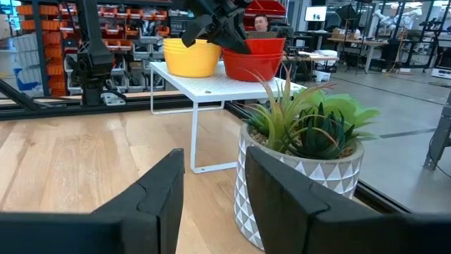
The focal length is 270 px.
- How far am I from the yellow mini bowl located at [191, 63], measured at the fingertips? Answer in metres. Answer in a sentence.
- The distance separating the yellow mini bowl located at [191, 63] from the fingertips is 0.417 metres.
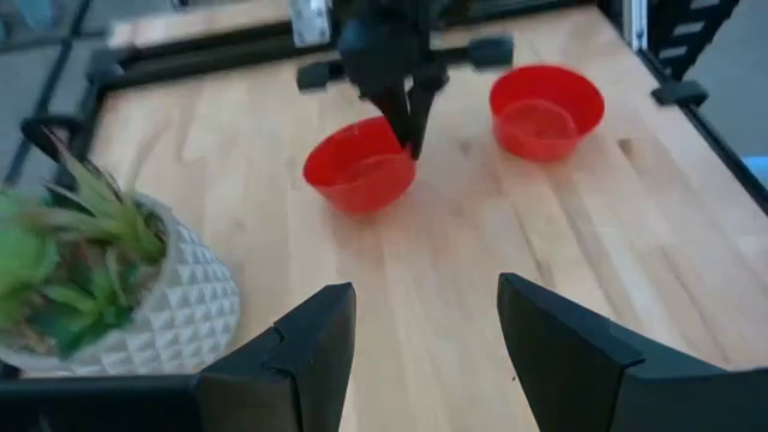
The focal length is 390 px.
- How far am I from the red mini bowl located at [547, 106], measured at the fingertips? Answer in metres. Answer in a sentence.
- The distance separating the red mini bowl located at [547, 106] from the fingertips is 0.429 metres.
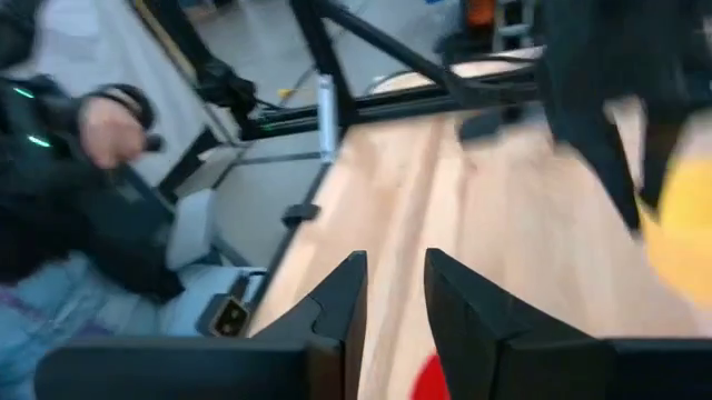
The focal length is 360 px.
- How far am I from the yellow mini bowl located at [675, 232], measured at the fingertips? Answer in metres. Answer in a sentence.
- The distance separating the yellow mini bowl located at [675, 232] from the fingertips is 0.183 metres.
